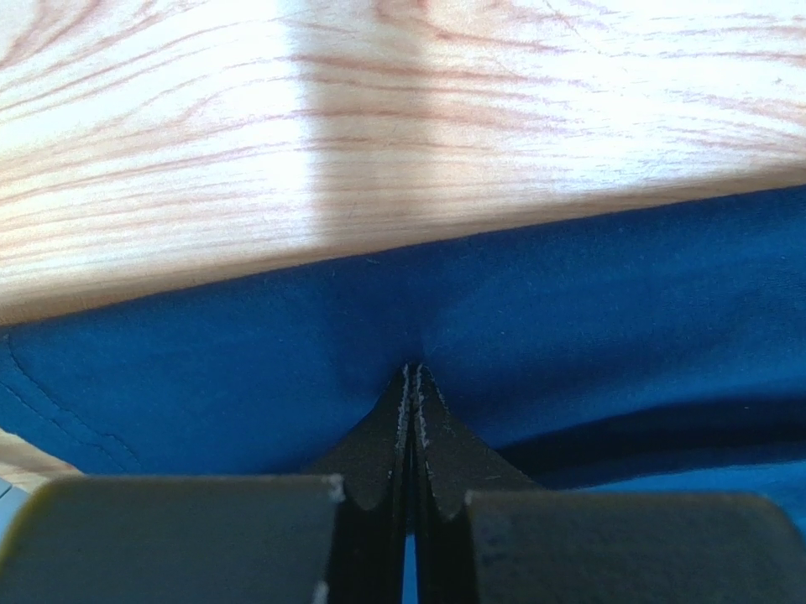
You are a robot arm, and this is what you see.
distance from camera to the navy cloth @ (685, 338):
131 mm
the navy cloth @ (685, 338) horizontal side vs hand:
right
